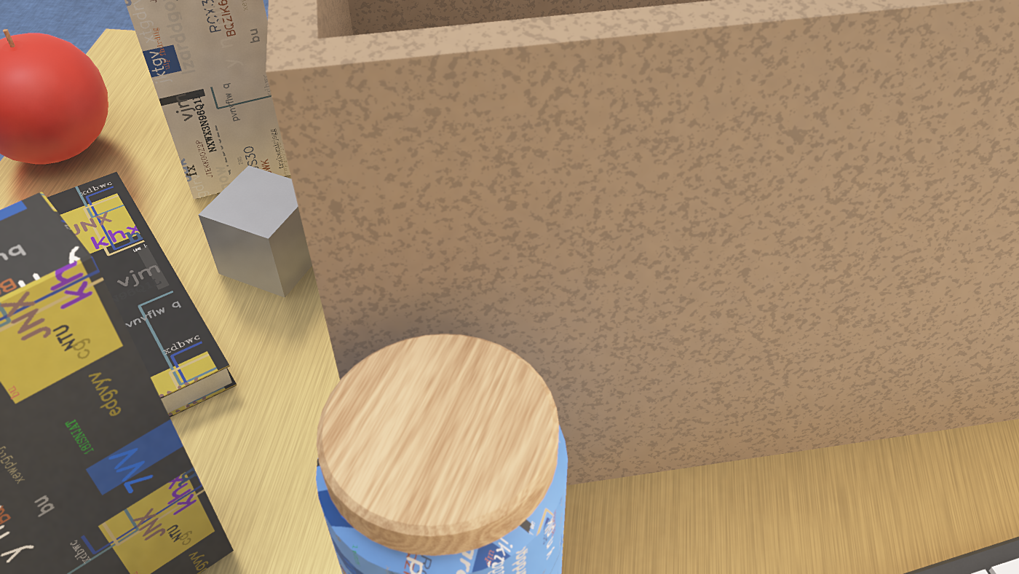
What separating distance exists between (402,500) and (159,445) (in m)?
0.11

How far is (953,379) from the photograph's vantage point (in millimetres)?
390

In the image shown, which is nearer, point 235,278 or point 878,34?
point 878,34

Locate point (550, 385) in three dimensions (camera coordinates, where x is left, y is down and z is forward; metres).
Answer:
(-0.015, 0.037, 0.349)

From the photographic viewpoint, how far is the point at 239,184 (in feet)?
1.57

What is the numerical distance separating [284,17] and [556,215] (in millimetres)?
97

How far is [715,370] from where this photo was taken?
14.13 inches

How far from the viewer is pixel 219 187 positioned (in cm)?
53.7

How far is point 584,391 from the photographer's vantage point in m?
0.35

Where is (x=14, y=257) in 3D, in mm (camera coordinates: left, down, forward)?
(138, -8, 259)

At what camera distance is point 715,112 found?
26.7cm

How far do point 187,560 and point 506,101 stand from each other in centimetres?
23.2

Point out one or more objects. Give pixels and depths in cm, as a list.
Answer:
- block [258, 232]: 45.5 cm

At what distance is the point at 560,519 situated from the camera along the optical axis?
0.943 ft

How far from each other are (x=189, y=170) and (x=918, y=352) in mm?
385

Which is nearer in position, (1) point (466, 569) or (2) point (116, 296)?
(1) point (466, 569)

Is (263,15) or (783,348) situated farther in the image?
(263,15)

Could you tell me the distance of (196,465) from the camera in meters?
0.41
